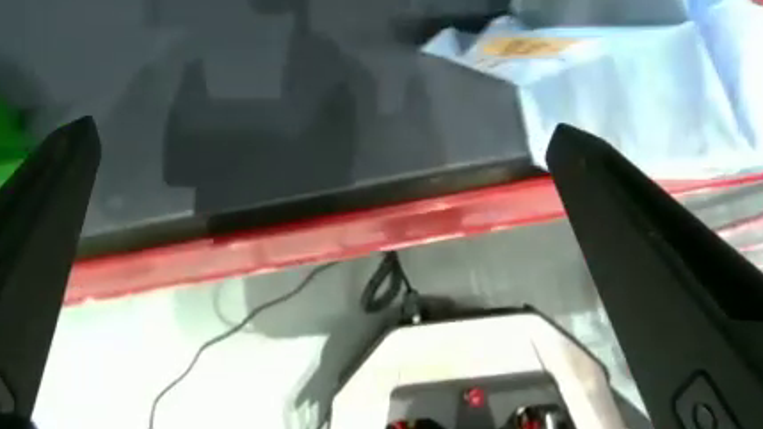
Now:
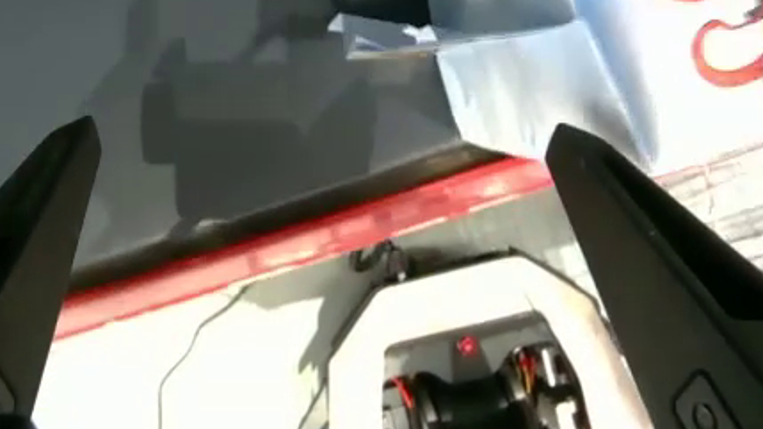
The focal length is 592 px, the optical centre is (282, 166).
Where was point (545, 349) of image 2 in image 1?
[549, 414]
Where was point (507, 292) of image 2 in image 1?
[519, 348]
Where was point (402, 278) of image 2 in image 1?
[417, 321]
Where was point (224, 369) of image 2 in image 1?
[221, 394]
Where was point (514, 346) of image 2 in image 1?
[519, 406]
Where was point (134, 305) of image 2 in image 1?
[261, 253]
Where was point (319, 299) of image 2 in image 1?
[325, 336]
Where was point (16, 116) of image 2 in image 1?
[179, 65]
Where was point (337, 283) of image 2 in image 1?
[345, 321]
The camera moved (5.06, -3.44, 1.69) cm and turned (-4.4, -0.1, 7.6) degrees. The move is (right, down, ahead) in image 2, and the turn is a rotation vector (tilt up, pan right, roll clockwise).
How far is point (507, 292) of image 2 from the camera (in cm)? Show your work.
Same point in image 1: (519, 348)
Lens distortion: small
Corrected for the turn = (519, 348) rotated by (4.4, 0.1, -7.6) degrees = (535, 267)
Parallax in x = 535 − 507 = 28 px
Pixels from centre = 535 − 282 = 253 px
Depth = (focal length × move right − pixels from centre × move ahead) / parallax = (592 × 5.06 − 253 × 1.69) / 28 = (2995.52 − 427.57) / 28 = 2567.95 / 28 = 91.7 cm
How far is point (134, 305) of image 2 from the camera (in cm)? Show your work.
Same point in image 1: (261, 253)
Lens distortion: small
Corrected for the turn = (261, 253) rotated by (4.4, 0.1, -7.6) degrees = (271, 209)
Parallax in x = 271 − 134 = 137 px
Pixels from centre = 271 − 282 = -11 px
Depth = (focal length × move right − pixels from centre × move ahead) / parallax = (592 × 5.06 − (-11) × 1.69) / 137 = (2995.52 − (-18.59)) / 137 = 3014.11 / 137 = 22.0 cm
